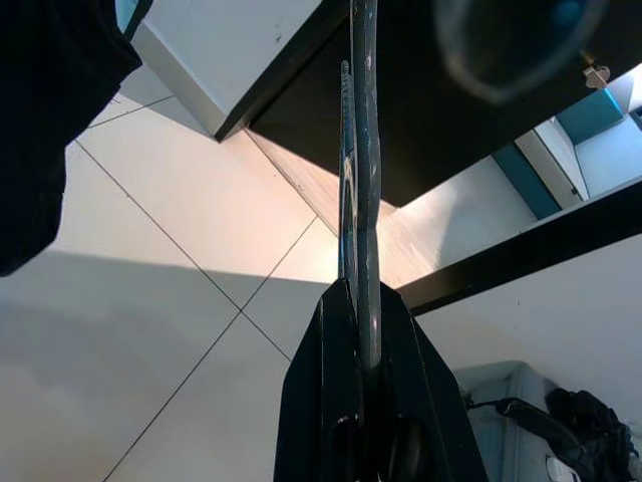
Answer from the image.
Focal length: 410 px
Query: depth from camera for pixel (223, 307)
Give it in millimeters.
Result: 949 mm.
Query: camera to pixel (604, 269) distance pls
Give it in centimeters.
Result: 91.4 cm.
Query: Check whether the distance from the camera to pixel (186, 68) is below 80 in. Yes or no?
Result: Yes.
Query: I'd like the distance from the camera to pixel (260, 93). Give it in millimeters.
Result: 1045 mm.
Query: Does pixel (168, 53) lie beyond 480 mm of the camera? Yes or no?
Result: Yes.
